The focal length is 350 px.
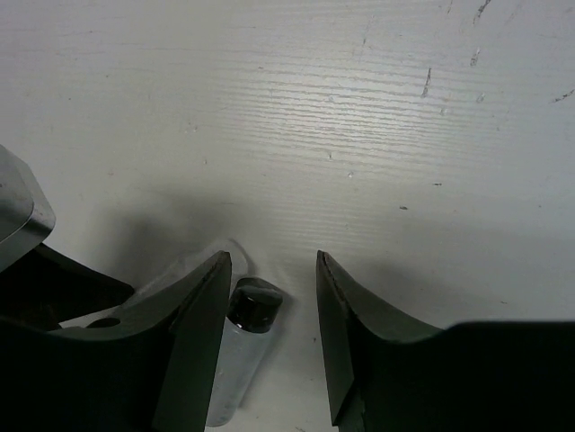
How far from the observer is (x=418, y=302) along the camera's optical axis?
203mm

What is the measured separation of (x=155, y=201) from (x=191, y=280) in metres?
0.153

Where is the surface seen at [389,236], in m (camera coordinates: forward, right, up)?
(0.203, 0.059, -0.009)

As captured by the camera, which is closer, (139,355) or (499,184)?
(139,355)

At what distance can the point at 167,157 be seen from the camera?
23.8 cm

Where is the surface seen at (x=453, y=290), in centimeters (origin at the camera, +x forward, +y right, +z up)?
(19.7, 9.3, -3.9)

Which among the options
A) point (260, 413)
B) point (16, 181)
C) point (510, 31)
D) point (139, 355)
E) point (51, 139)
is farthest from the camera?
point (51, 139)

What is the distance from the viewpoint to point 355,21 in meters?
0.195

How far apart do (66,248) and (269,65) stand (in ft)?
0.684

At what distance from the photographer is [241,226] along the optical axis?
22.8 centimetres

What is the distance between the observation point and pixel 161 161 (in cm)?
24.0

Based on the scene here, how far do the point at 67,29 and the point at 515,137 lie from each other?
0.299 m

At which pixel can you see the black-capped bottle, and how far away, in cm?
(235, 355), 20.6 cm

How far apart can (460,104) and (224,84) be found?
139mm

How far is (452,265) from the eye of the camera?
0.195 meters

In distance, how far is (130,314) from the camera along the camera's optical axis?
0.082 metres

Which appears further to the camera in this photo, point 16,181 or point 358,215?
point 358,215

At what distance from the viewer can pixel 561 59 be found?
0.170 meters
